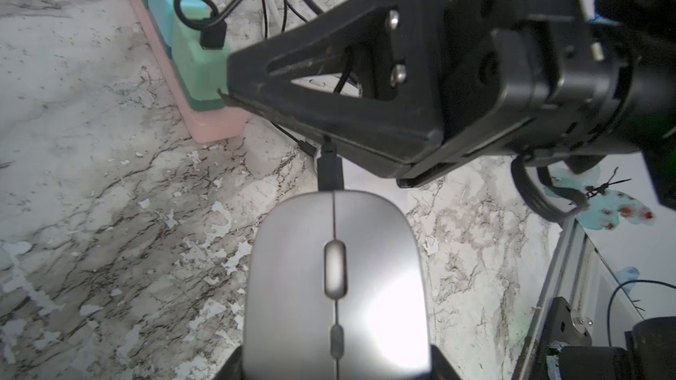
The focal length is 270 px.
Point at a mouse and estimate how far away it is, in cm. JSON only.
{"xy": [335, 335], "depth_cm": 7.2}
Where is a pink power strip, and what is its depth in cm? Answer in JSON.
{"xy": [211, 125], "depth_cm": 20.1}
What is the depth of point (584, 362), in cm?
28.7
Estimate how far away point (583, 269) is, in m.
0.454
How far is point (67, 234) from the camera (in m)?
0.161
